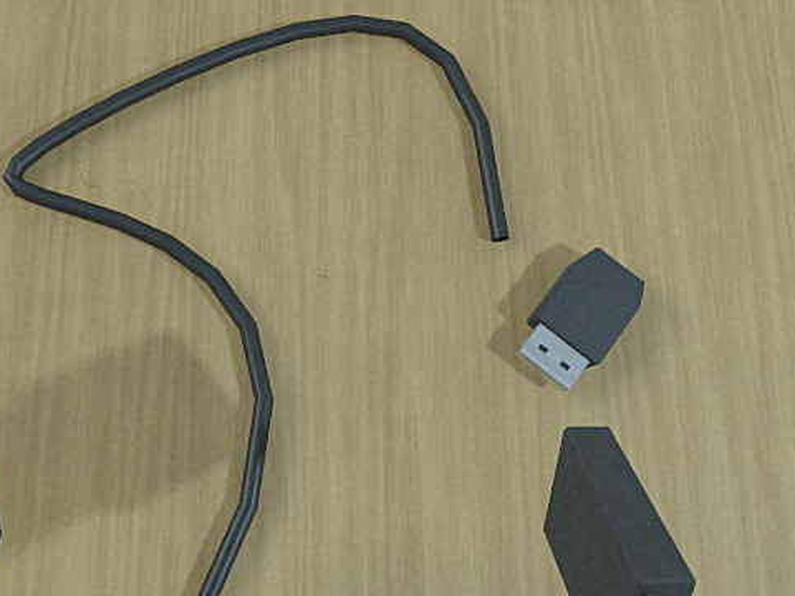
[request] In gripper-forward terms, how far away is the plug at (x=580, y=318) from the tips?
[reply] about 6.2 cm
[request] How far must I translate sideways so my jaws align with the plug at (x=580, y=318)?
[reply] 7.1 cm right
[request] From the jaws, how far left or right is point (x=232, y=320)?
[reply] 0.9 cm left
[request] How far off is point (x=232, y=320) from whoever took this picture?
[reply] about 19.3 cm
